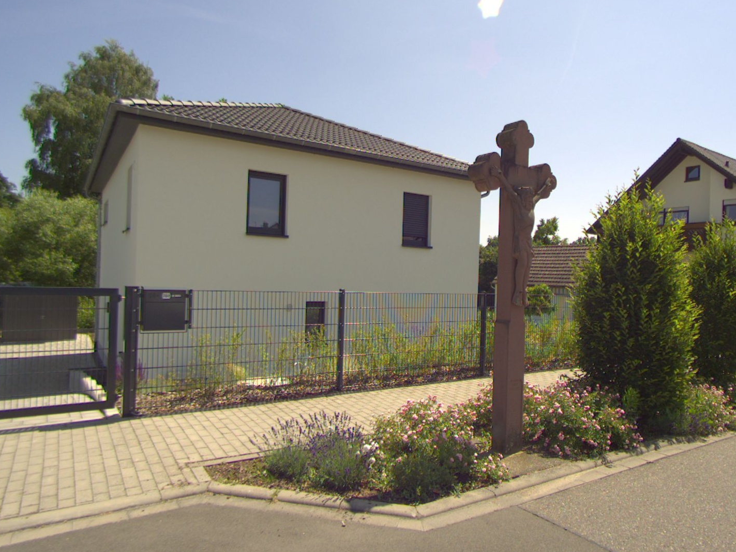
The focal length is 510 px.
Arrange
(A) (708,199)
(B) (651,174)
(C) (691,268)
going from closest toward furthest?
1. (C) (691,268)
2. (A) (708,199)
3. (B) (651,174)

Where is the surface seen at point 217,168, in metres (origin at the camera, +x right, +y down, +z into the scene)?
(-3.18, -2.19, 10.98)

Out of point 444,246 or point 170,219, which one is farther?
point 444,246

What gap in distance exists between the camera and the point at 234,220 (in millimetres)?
11174

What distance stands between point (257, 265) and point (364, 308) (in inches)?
117

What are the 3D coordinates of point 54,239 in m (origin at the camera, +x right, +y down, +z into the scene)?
(-17.19, -1.91, 28.92)

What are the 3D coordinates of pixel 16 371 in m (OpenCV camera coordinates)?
(-10.25, 2.69, 15.44)

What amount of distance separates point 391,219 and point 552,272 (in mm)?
22128

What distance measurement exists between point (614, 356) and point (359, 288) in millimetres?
7810

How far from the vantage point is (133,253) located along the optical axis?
10203 mm

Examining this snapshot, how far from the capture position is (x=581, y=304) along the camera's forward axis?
6.02m

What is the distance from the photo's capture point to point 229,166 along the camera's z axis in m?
11.1

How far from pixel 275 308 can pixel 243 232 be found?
178 centimetres

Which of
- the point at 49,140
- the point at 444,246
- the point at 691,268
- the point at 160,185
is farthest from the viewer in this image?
the point at 49,140

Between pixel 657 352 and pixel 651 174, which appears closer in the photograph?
pixel 657 352

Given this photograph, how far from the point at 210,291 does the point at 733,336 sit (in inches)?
370

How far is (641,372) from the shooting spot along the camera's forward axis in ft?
17.8

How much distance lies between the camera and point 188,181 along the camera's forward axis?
420 inches

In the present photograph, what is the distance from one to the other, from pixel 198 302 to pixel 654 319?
28.1 ft

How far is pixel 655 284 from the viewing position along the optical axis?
18.6 feet

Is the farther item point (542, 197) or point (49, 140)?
point (49, 140)

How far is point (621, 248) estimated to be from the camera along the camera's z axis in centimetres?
574

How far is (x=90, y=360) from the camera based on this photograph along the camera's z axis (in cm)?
1731
